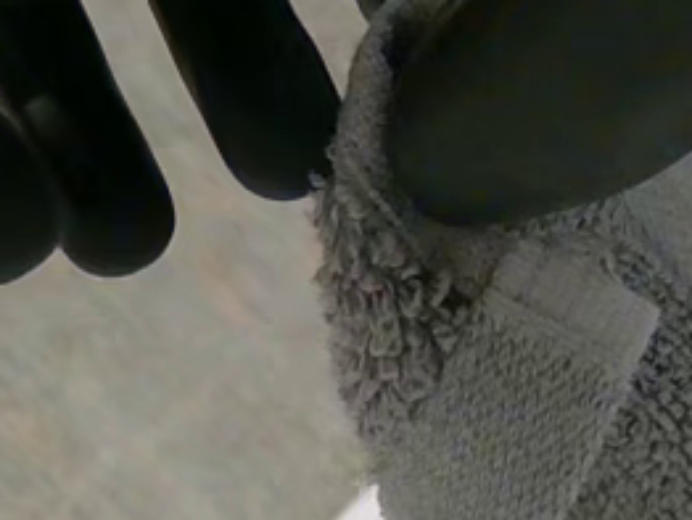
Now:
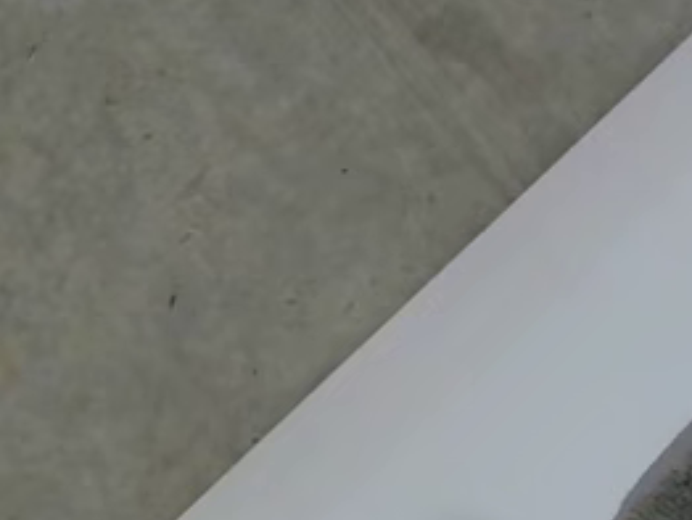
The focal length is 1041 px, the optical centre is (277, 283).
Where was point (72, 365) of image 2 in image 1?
[309, 298]
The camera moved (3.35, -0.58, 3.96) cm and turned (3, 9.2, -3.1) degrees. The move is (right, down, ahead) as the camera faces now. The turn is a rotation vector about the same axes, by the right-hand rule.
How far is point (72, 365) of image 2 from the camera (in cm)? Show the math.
Match in image 1: (309, 298)
Lens distortion: small
With the camera's turn undone = (309, 298) rotated by (-3, -9.2, 3.1) degrees = (139, 350)
Shift in x = 139 - 72 = 67 px
Pixels from centre = 139 - 277 = -138 px
Depth = (focal length * move right - pixels from centre * move ahead) / shift = (1041 * 3.35 - (-138) * 3.96) / 67 = (3487.35 - (-546.48)) / 67 = 4033.83 / 67 = 60.2 cm
